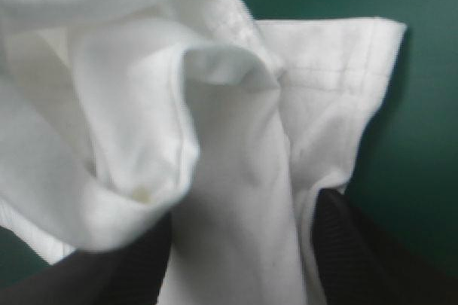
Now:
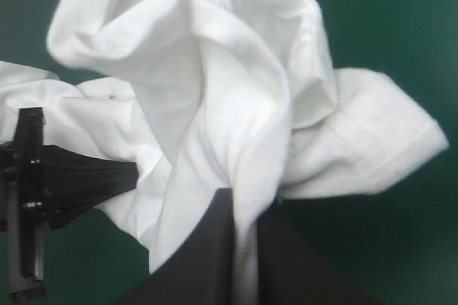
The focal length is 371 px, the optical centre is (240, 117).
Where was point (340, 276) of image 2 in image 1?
on the gripper
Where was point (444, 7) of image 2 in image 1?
out of view
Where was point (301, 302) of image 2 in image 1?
on the gripper
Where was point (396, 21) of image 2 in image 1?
out of view
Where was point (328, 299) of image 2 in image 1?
on the gripper
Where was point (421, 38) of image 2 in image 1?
out of view
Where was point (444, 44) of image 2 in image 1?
out of view
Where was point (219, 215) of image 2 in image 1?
on the gripper
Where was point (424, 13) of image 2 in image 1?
out of view
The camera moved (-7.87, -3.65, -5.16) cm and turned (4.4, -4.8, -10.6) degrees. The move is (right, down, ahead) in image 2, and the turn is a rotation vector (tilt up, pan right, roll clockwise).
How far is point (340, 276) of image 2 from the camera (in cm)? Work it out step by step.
Match in image 1: it moves with the camera, so can't triangulate
Depth ≈ 7.4 cm
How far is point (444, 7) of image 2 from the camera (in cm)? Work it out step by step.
Match in image 1: out of view, so can't triangulate
Depth ≈ 17.2 cm
